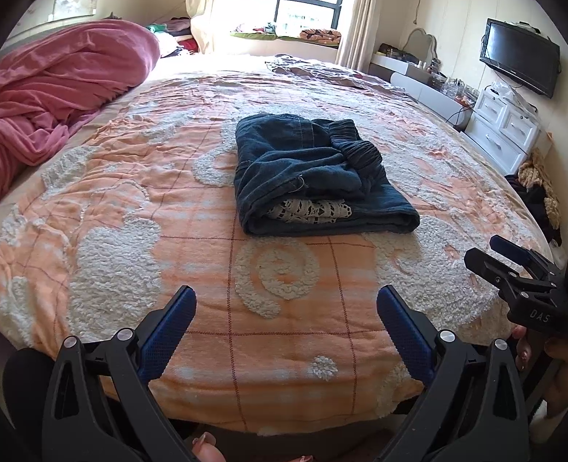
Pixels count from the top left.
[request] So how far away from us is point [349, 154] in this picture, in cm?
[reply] Its depth is about 20.6cm.
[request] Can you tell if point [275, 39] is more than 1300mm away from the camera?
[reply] yes
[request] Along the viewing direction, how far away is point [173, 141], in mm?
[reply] Estimated at 288mm.
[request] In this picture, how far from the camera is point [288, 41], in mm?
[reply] Estimated at 2037mm.
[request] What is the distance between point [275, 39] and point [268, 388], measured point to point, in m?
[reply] The distance is about 3.084m.
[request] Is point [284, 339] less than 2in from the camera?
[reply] no
